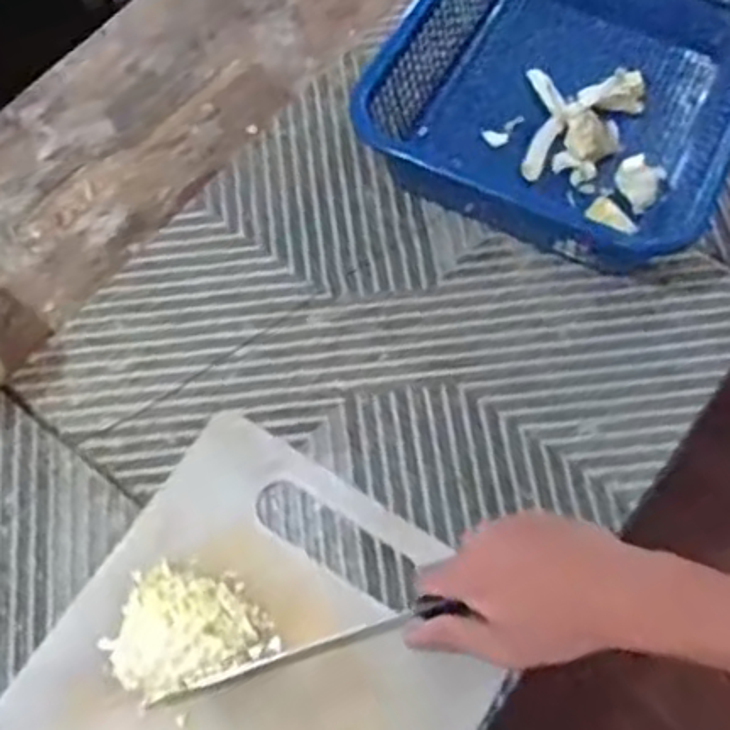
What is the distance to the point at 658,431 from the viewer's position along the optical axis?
686 mm

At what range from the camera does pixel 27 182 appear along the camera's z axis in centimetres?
78.0

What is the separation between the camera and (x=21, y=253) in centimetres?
75.2

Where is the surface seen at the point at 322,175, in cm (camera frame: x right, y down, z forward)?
(-3.4, -15.1, 76.9)

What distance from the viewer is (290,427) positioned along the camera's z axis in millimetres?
681

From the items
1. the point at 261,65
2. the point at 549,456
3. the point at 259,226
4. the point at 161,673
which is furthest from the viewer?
the point at 261,65

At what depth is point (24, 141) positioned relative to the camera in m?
0.796

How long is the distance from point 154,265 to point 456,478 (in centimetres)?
27.8

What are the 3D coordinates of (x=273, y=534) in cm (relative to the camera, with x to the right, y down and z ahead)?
(-6.1, 11.0, 65.5)

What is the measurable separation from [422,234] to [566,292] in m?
0.116

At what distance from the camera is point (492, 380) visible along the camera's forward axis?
0.693 metres

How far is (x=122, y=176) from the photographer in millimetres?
777

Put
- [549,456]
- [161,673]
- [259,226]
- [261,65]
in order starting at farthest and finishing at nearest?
[261,65], [259,226], [549,456], [161,673]

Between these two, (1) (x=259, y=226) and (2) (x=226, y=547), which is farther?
(1) (x=259, y=226)

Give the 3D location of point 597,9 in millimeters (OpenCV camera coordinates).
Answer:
(198, -305, 831)

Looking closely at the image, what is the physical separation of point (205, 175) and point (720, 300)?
0.402 m

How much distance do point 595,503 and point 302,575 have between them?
0.198m

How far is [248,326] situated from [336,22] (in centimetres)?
32.0

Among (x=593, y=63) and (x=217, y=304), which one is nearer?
(x=217, y=304)

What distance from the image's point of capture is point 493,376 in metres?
0.694

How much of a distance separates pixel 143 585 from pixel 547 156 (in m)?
0.429

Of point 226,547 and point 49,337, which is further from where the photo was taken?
point 49,337

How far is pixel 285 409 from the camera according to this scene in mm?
689
